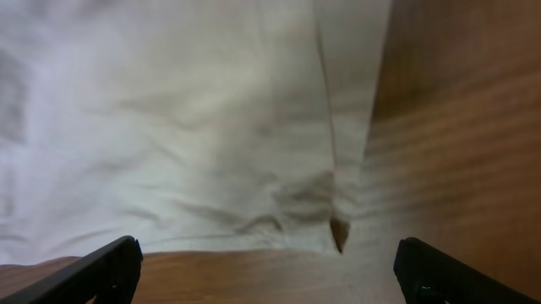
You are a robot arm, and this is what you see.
On which side, left or right, of the fingers is the cloth at <170, 136>?
1. right
2. left
2.
how far do the fingers have to go forward to get to the cloth at <170, 136>
1. 14.4 cm
2. 8.3 cm
2.
Vertical misalignment, gripper frame, to the cloth at <170, 136>: how much and which way?
Up: 1.0 cm
